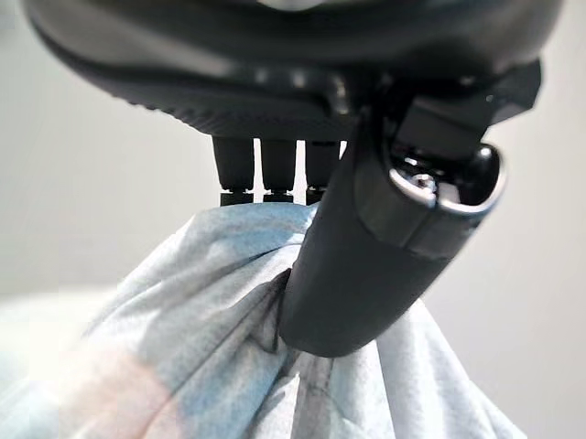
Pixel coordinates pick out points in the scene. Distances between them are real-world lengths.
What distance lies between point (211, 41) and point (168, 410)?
0.293 ft

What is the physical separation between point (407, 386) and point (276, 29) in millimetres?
118

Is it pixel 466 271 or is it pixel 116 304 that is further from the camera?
pixel 466 271

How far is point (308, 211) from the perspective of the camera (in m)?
0.124

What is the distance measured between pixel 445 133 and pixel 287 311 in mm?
67

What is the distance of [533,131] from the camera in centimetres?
48.0

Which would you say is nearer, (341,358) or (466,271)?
(341,358)

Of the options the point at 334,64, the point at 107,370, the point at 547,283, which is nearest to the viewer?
the point at 334,64

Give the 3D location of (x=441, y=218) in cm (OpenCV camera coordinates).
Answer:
(2.6, -0.2, 5.4)

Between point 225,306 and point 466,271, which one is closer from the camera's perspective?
point 225,306

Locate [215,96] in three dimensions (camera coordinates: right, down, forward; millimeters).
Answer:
(-18, -27, 56)

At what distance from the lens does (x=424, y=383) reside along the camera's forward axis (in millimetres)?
107

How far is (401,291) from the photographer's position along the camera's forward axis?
0.229 feet

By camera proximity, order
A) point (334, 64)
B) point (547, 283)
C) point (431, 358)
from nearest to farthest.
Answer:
1. point (334, 64)
2. point (431, 358)
3. point (547, 283)

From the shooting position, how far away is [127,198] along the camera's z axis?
46.0cm

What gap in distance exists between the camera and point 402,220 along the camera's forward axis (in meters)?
0.056

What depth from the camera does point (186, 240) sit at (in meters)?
0.105

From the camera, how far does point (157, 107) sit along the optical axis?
0.061 metres

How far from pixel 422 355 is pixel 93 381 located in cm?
11.4

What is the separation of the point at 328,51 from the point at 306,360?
90 mm

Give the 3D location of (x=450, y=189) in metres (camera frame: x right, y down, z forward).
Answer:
(0.030, -0.008, 0.057)

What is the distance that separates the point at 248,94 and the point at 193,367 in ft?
0.254

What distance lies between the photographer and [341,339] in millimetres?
86
